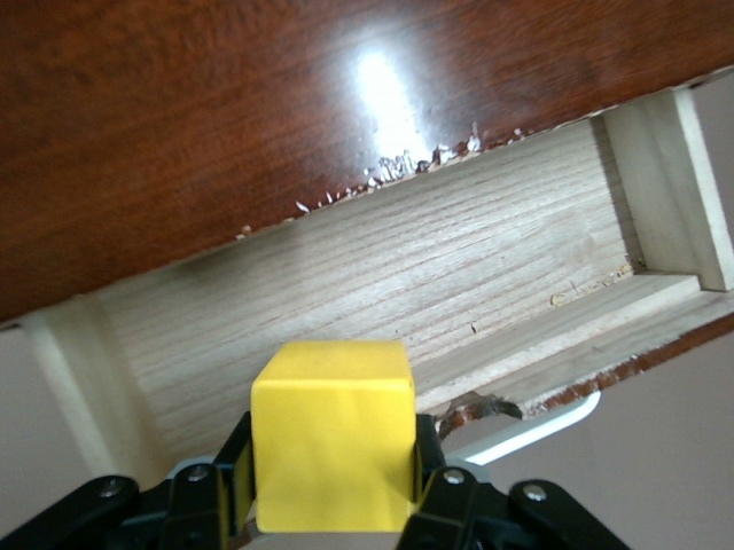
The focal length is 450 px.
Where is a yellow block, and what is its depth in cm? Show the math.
Pixel: (333, 435)
Endpoints: (251, 436), (415, 436)
Size in pixels = 415 - 251 = 164 px
Real size ≈ 5.0 cm
Depth = focal length * real size / size in pixels = 450 * 5.0 / 164 = 13.7 cm
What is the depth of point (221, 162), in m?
0.155
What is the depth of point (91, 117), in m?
0.149
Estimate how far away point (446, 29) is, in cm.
16.4
